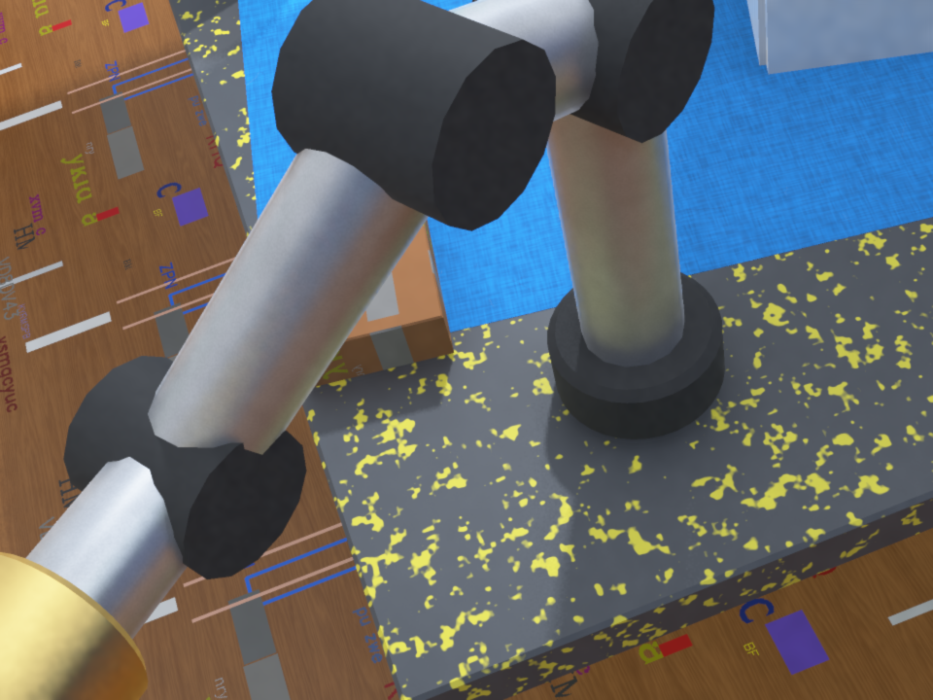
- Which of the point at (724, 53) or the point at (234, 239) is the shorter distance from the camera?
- the point at (724, 53)
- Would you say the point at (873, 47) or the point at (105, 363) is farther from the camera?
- the point at (105, 363)
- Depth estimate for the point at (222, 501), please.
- 0.476 m
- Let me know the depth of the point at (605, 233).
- 0.533 m
